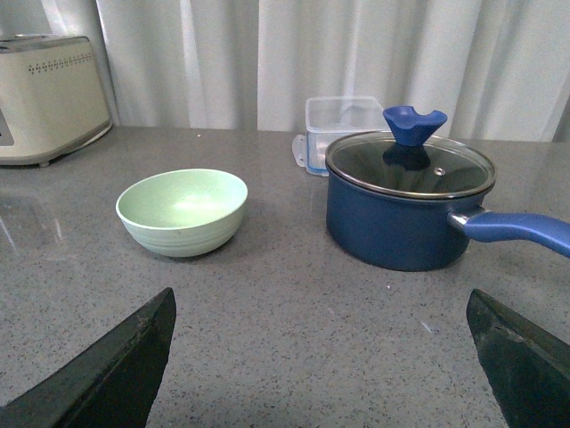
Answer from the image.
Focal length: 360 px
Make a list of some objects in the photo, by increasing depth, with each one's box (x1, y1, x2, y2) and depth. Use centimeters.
blue pot with lid: [325, 106, 570, 271], 30.2 cm
light green bowl: [116, 169, 248, 257], 42.6 cm
beige toaster: [0, 35, 111, 166], 57.6 cm
clear plastic container: [293, 96, 389, 176], 73.1 cm

